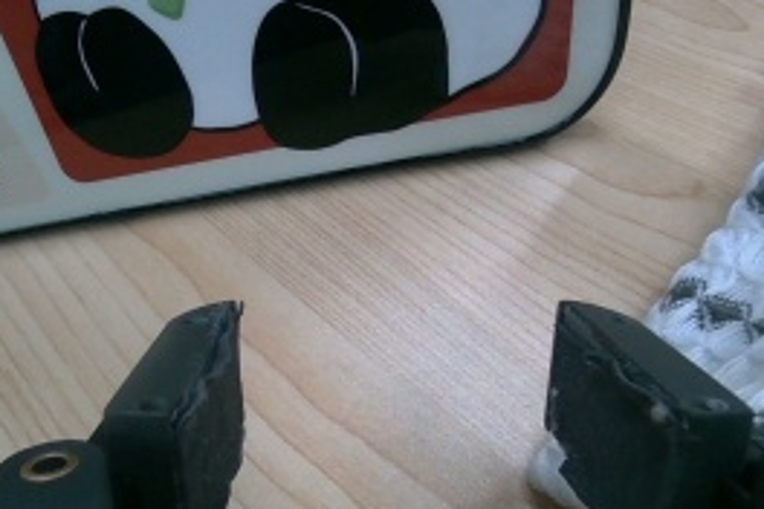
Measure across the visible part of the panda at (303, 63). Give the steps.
Real size ≈ 12.1 cm
Edges: (39, 63), (510, 63)
Size in the image = 510 - 39 = 471 px
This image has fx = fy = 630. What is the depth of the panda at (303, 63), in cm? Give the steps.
Distance from the camera = focal length · real size / size in the image = 630 · 12.1 / 471 = 16.2 cm
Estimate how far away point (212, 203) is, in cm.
19.7
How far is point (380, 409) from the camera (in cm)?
16.0
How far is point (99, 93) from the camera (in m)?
0.17
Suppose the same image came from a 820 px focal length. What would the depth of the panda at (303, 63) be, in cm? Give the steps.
Distance from the camera = focal length · real size / size in the image = 820 · 12.1 / 471 = 21.1 cm
